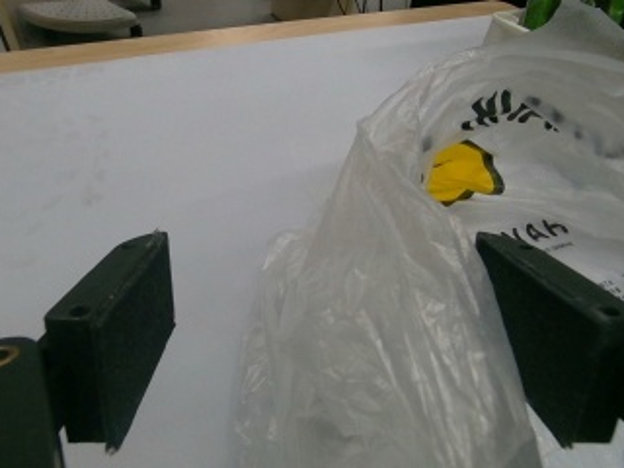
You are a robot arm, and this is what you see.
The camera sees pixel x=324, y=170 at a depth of 30 centimeters.
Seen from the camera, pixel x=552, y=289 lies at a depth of 8 centimeters.
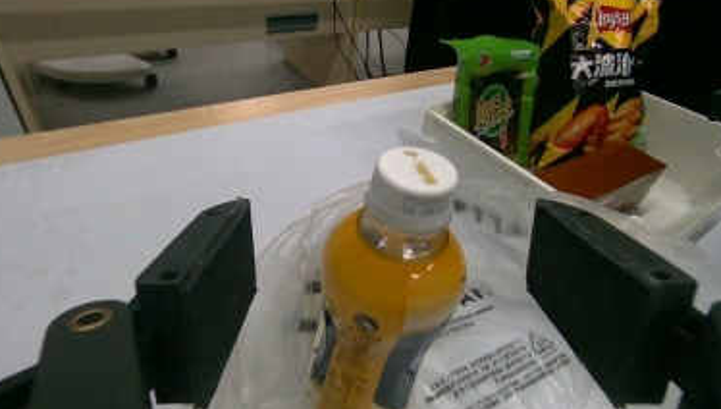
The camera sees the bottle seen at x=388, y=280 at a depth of 15 centimeters.
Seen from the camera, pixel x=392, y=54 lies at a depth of 195 centimeters.
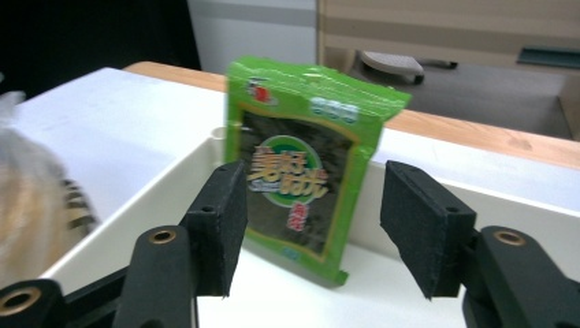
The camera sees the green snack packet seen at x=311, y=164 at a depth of 19 centimeters.
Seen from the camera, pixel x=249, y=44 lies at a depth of 149 centimeters.
